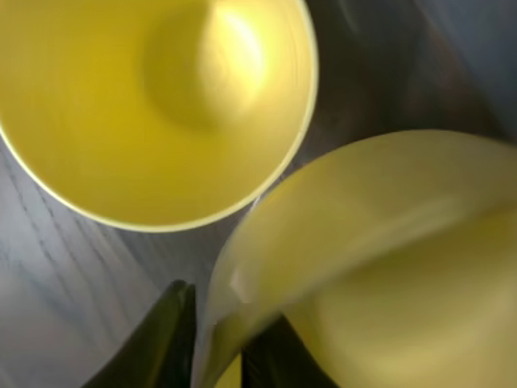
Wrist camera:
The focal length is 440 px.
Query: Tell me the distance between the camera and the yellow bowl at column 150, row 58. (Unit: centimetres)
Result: 17.4 cm
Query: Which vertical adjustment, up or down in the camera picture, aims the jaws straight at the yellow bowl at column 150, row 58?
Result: Up
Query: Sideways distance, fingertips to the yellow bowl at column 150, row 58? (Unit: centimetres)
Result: Left by 2.6 cm
